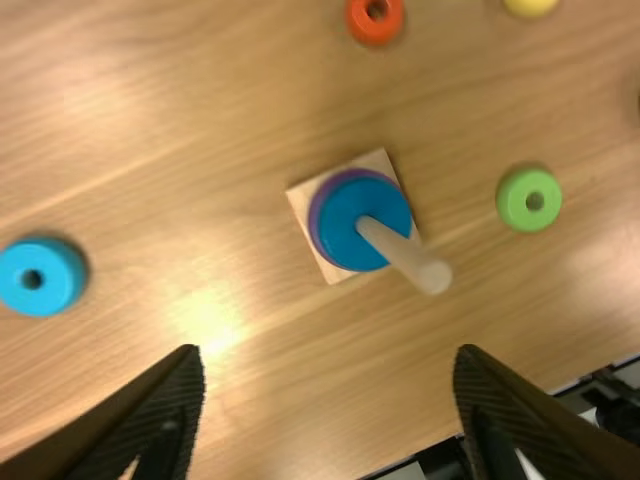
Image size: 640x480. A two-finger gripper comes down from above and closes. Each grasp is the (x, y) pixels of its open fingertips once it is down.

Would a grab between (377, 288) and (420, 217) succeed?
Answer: Yes

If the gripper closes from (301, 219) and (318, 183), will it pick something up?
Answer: No

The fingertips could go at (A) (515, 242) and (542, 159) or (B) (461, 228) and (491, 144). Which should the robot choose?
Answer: A

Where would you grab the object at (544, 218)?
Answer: [[515, 241], [530, 157]]

